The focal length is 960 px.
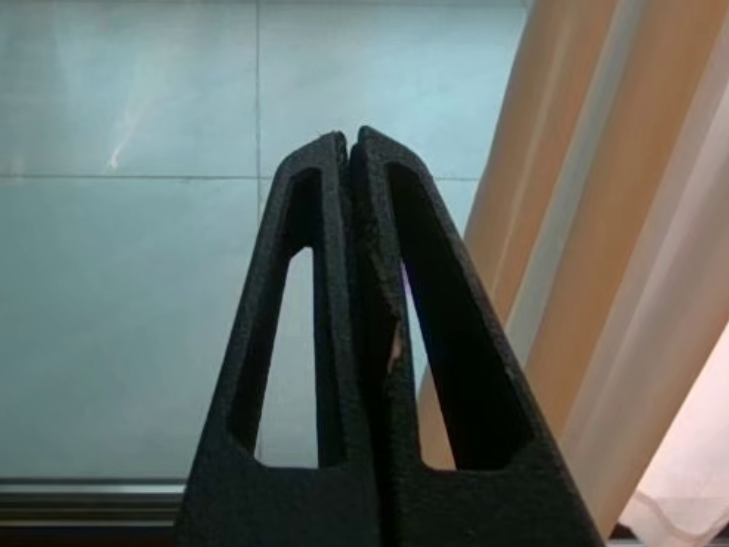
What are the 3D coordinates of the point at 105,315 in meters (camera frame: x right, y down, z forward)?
(-0.385, 0.063, 1.373)

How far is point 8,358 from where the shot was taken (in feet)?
4.293

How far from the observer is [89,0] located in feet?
6.083

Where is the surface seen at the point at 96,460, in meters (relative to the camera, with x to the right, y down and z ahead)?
(-0.351, 0.244, 1.221)

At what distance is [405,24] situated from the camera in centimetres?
187.5

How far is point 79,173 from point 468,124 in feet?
2.267

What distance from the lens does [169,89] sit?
1.697 m

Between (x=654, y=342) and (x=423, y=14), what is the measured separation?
1383 millimetres

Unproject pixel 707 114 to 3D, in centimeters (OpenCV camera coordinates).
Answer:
(17.6, -8.3, 50.1)

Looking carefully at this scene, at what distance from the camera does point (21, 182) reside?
60.01 inches

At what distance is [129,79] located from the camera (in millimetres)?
1706

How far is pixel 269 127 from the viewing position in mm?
1654

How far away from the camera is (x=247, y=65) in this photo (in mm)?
1761

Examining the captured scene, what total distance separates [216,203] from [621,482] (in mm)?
930

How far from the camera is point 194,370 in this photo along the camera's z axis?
132.3cm
